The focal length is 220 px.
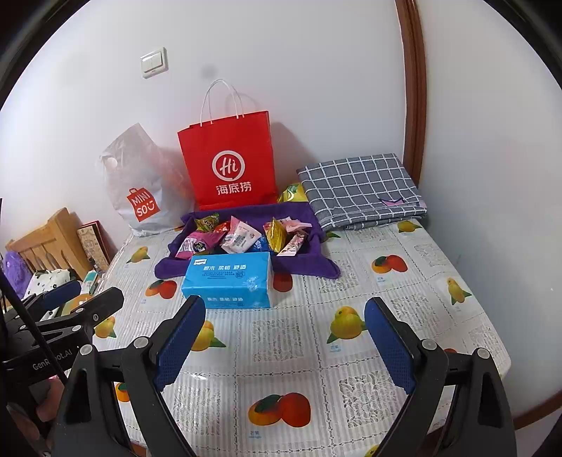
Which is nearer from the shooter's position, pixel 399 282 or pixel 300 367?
pixel 300 367

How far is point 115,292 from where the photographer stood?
0.128m

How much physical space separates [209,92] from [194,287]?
20.98 inches

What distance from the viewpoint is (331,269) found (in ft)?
1.319

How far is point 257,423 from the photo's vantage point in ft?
0.679

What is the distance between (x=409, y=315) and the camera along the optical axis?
31.3 cm

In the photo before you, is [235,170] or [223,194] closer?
[235,170]

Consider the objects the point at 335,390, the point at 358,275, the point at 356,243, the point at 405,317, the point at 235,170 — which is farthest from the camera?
the point at 235,170

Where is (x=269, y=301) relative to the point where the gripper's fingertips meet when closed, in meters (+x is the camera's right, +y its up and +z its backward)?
(-0.028, -0.069, -0.224)

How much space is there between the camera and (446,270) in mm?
373

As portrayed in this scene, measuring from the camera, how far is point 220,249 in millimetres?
468

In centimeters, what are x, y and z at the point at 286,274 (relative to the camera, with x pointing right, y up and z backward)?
(0.2, -6.8, -42.2)

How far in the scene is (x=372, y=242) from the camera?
476mm

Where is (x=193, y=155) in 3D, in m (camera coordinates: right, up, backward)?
(-0.233, 0.211, -0.483)

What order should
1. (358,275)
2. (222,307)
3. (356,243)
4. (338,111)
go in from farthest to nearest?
1. (338,111)
2. (356,243)
3. (358,275)
4. (222,307)

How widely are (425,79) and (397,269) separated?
60.4cm

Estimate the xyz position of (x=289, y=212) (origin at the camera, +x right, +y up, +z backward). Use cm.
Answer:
(1.0, 7.0, -56.4)

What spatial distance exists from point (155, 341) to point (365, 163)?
2.196 feet

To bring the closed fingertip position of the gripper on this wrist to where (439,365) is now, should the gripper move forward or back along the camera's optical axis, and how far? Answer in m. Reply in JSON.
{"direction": "back", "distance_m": 0.073}

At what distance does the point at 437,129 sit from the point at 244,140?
1.879 feet

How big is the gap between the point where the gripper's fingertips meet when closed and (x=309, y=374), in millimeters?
206

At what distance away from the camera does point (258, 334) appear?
0.324m

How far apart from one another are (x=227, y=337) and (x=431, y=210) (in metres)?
0.703

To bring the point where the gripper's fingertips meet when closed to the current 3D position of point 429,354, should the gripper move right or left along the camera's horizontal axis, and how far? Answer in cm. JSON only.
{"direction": "right", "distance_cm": 5.6}

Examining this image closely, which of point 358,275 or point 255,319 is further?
point 358,275

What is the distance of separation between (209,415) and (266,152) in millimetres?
546

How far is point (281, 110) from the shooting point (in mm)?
552
